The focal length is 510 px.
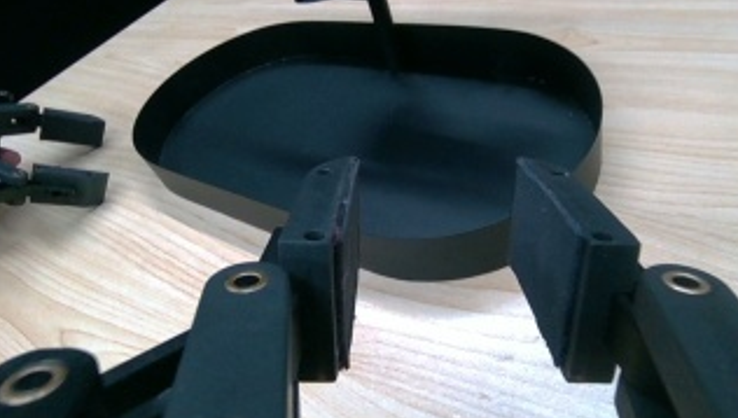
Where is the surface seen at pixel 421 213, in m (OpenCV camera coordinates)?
(0.025, 0.002, 0.243)

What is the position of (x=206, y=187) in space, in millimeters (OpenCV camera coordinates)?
(-84, -11, 268)

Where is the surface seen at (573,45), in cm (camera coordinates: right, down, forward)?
(12.6, -10.1, 30.1)

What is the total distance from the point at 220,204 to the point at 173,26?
33.5 centimetres

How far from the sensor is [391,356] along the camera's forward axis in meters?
0.200

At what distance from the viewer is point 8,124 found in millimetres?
350

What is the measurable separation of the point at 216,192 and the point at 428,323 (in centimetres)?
13.2

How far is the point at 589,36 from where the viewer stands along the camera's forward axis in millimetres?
304

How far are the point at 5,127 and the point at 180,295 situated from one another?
201mm

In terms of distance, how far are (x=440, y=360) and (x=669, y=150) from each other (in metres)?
0.143

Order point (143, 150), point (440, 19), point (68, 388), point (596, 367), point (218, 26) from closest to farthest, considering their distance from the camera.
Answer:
1. point (68, 388)
2. point (596, 367)
3. point (143, 150)
4. point (440, 19)
5. point (218, 26)

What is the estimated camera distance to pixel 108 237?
1.012 ft

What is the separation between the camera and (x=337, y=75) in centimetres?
35.1

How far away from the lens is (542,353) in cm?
18.2

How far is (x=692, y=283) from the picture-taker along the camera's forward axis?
0.067 metres

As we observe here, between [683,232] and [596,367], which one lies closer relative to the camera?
[596,367]

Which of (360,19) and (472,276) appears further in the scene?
(360,19)

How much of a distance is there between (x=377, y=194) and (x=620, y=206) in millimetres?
114

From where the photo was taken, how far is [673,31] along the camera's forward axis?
11.15 inches

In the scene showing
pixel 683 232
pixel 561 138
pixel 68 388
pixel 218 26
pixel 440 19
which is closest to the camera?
pixel 68 388

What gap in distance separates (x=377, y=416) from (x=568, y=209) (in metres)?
0.134

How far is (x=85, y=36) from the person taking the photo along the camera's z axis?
42.68 inches

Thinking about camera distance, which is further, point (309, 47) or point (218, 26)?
point (218, 26)
